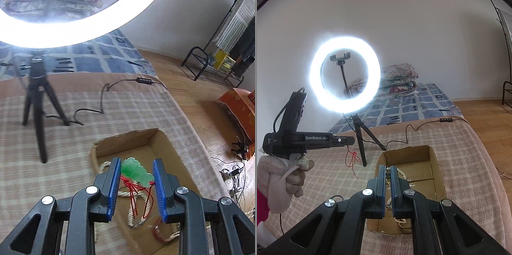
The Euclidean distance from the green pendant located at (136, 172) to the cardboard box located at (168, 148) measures 222 mm.
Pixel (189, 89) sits 1450 mm from the camera.
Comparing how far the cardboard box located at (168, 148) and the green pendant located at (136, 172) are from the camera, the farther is the cardboard box.
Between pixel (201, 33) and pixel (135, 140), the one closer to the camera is pixel (135, 140).
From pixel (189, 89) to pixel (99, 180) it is 1586 mm.
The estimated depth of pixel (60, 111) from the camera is 291 mm.
